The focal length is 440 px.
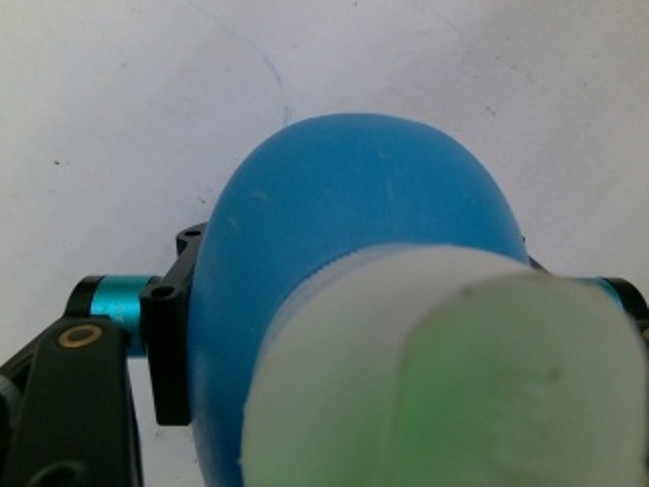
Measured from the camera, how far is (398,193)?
0.304ft

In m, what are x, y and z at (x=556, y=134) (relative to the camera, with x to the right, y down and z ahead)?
(0.124, -0.058, 0.239)

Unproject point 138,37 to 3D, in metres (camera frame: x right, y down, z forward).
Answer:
(-0.090, -0.100, 0.210)

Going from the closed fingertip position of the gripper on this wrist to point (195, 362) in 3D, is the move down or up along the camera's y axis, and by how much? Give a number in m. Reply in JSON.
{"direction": "down", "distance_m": 0.017}

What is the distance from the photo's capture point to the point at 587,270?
9.61 inches

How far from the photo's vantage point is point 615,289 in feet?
0.36

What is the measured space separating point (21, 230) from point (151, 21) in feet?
0.39

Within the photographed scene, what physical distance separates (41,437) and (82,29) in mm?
211

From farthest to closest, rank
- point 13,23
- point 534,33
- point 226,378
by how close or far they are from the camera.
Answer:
point 534,33 > point 13,23 > point 226,378

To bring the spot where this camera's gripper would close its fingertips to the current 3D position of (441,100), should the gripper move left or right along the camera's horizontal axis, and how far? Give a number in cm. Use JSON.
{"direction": "right", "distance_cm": 5.5}

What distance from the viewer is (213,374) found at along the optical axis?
87 mm

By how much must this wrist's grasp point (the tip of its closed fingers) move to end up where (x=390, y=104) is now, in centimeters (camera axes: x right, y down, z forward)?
(2.9, -7.9, 11.3)

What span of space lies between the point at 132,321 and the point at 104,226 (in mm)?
133

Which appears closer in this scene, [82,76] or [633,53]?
[82,76]

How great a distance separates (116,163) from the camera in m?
0.21

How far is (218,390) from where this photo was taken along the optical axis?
86mm

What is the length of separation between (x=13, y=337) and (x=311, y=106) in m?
0.19

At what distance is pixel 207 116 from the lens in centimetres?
21.5

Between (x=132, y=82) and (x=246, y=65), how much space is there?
5.6 centimetres

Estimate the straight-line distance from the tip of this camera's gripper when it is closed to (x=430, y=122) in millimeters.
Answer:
144

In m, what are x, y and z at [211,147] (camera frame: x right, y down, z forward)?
(-0.056, -0.048, 0.216)

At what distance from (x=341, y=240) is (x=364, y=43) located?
0.566ft

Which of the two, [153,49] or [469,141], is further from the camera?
[469,141]

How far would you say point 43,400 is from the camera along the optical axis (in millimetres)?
66

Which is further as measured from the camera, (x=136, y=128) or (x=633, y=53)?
(x=633, y=53)

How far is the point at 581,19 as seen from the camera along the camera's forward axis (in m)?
0.24

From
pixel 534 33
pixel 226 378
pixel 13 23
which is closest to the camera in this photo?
pixel 226 378
